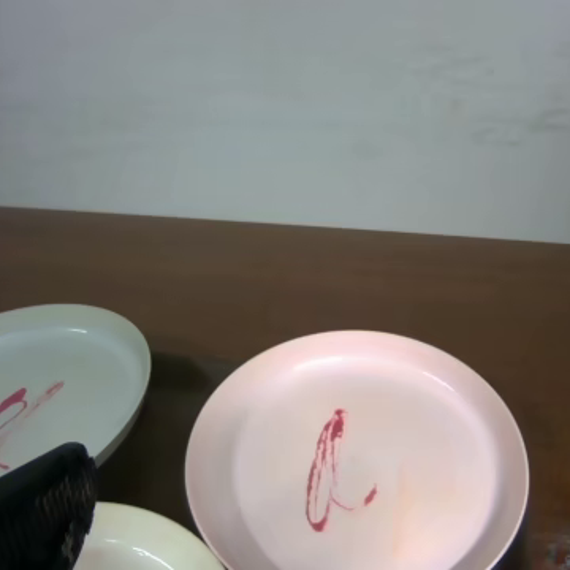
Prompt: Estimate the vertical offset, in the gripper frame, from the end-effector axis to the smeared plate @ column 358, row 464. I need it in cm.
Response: 16.0 down

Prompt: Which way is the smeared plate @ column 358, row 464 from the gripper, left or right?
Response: right

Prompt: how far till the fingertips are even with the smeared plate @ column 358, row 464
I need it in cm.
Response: 16.8

